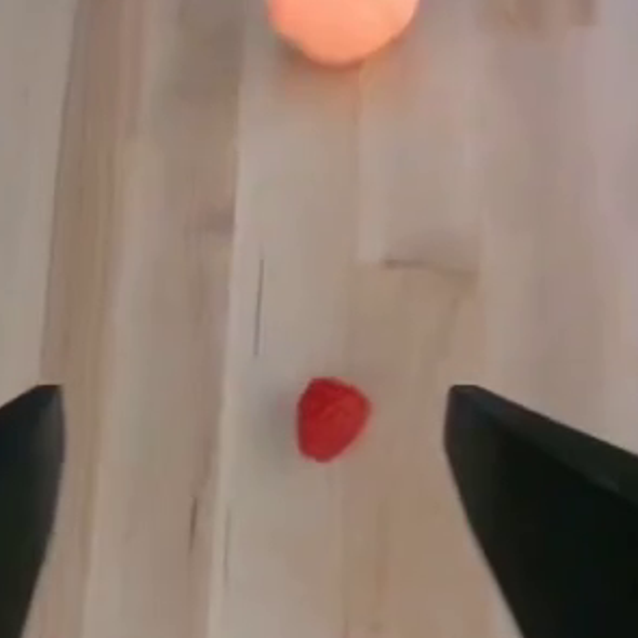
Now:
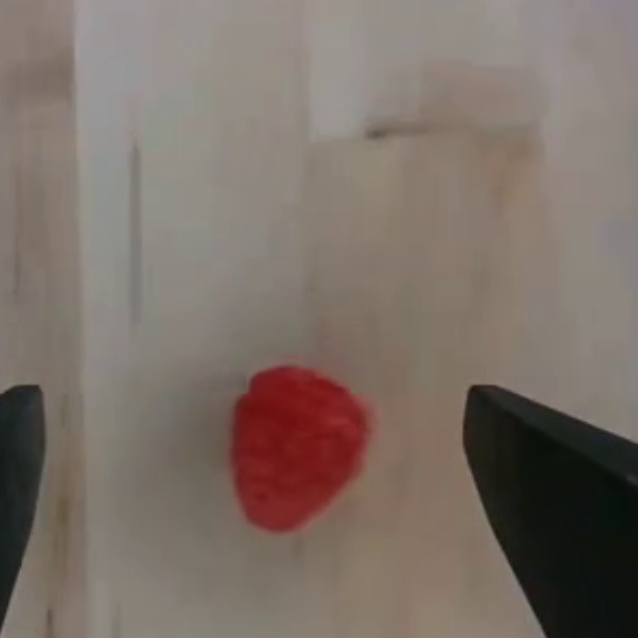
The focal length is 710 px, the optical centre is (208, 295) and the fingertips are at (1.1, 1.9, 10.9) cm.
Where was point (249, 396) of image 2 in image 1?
[308, 391]
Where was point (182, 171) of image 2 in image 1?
[285, 275]
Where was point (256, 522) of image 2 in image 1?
[306, 457]
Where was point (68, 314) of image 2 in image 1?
[220, 346]
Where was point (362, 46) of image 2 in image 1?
[386, 216]
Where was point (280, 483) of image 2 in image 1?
[320, 433]
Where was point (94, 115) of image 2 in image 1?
[242, 242]
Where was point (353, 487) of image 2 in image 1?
[358, 442]
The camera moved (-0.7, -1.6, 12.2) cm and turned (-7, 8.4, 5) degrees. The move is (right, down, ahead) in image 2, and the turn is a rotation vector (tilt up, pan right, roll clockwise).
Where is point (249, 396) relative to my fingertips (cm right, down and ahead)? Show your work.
Match in image 1: (308, 391)
Lens distortion: small
Corrected for the turn = (308, 391) rotated by (7, -8.4, -5) degrees = (207, 299)
Parallax in y = 299 - 396 = -97 px
Pixels from centre = 299 - 295 = 4 px
Depth = (focal length × move down - pixels from centre × move ahead) / parallax = (710 × (-1.6) - 4 × 12.2) / (-97) = (-1136 - 48.8) / (-97) = -1184.8 / (-97) = 12.2 cm
Right of the camera = (x - centre x) × depth / focal length = (249 - 208) × 12.2 / 710 = 0.7 cm
Down from the camera = (y - centre y) × depth / focal length = (396 - 295) × 12.2 / 710 = 1.7 cm
From the fingertips = (right, down, depth) - fingertips = (0.7, 1.7, 12.2) - (1.1, 1.9, 10.9) = (-0.4, -0.2, 1.3) cm
Between the fingers? maybe
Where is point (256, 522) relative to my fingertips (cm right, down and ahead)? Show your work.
Match in image 1: (306, 457)
Lens distortion: small
Corrected for the turn = (306, 457) rotated by (7, -8.4, -5) degrees = (210, 362)
Parallax in y = 362 - 522 = -160 px
Pixels from centre = 362 - 295 = 67 px
Depth = (focal length × move down - pixels from centre × move ahead) / parallax = (710 × (-1.6) - 67 × 12.2) / (-160) = (-1136 - 817.4) / (-160) = -1953.4 / (-160) = 12.2 cm
Right of the camera = (x - centre x) × depth / focal length = (256 - 208) × 12.2 / 710 = 0.8 cm
Down from the camera = (y - centre y) × depth / focal length = (522 - 295) × 12.2 / 710 = 3.9 cm
From the fingertips = (right, down, depth) - fingertips = (0.8, 3.9, 12.2) - (1.1, 1.9, 10.9) = (-0.3, 2.0, 1.3) cm
Between the fingers? no
